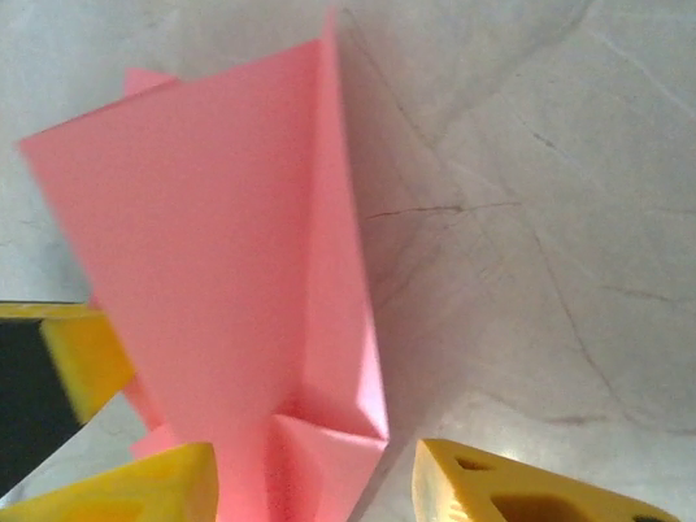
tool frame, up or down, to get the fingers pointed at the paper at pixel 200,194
Up.

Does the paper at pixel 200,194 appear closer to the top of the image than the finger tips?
Yes.

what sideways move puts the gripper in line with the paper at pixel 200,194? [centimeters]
2.7 cm to the left.

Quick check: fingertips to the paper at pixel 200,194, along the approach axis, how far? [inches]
2.0 in.

